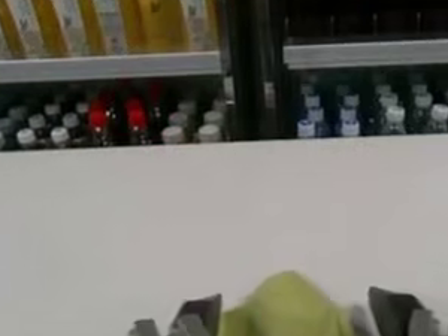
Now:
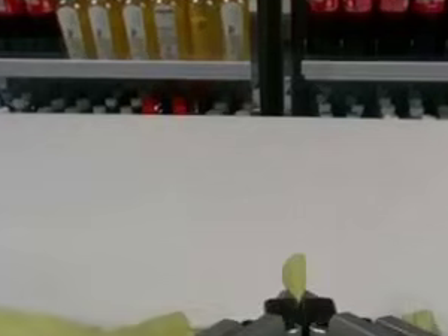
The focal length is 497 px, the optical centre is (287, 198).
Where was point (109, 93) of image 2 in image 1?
[50, 97]
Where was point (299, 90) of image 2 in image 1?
[282, 78]
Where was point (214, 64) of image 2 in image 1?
[174, 57]
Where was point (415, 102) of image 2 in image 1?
[420, 89]
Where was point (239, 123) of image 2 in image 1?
[207, 150]
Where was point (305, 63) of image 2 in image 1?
[287, 49]
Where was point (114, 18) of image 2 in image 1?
[40, 5]
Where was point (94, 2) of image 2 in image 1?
out of view
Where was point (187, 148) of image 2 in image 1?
[130, 211]
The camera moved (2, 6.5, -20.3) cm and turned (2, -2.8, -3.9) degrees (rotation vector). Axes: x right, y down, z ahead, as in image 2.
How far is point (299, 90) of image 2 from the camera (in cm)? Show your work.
Same point in image 1: (282, 78)
Lens distortion: small
With the camera's turn undone = (282, 78) rotated by (-2, 2.8, 3.9) degrees = (314, 97)
Parallax in x = 314 - 299 = 15 px
Pixels from centre = 314 - 287 = 27 px
Depth = (focal length * move right - pixels from centre * move ahead) / parallax = (497 * 2 - 27 * (-20.3)) / 15 = (994 - (-548.1)) / 15 = 1542.1 / 15 = 102.8 cm
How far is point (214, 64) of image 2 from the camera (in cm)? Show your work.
Same point in image 1: (174, 57)
Lens distortion: small
With the camera's turn undone = (174, 57) rotated by (-2, 2.8, 3.9) degrees = (209, 70)
Parallax in y = 70 - 64 = 6 px, too small to triangulate
Estimated depth: about 106.0 cm
